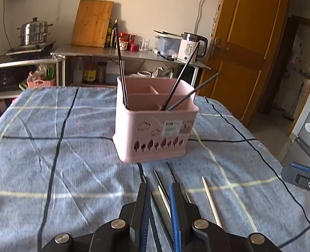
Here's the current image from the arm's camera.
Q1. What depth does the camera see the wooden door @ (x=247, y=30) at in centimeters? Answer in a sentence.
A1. The wooden door @ (x=247, y=30) is at a depth of 135.6 centimeters.

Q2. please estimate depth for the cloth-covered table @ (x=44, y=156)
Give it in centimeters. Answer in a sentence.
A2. The estimated depth of the cloth-covered table @ (x=44, y=156) from the camera is 31.2 centimeters.

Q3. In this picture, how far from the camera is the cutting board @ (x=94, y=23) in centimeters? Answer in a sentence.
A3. Seen from the camera, the cutting board @ (x=94, y=23) lies at a depth of 135.5 centimeters.

